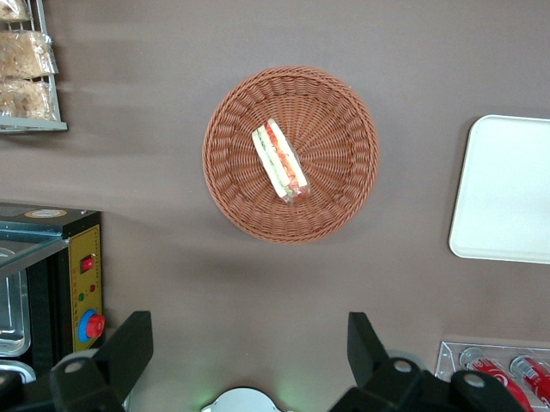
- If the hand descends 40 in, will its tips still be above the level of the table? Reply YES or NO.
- NO
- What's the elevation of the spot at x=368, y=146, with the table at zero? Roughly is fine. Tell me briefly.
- It's 2 in up.
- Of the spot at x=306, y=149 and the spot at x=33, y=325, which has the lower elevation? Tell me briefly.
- It's the spot at x=306, y=149.
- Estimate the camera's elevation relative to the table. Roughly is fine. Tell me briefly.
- It's 24 in up.
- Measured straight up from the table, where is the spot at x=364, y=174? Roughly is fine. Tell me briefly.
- It's 2 in up.
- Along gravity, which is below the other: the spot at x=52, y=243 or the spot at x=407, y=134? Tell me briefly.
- It's the spot at x=407, y=134.
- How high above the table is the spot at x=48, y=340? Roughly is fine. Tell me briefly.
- Its height is 6 in.
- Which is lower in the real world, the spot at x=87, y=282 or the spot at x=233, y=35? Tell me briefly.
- It's the spot at x=233, y=35.
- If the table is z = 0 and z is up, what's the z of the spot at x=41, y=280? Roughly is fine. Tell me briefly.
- Its height is 6 in.
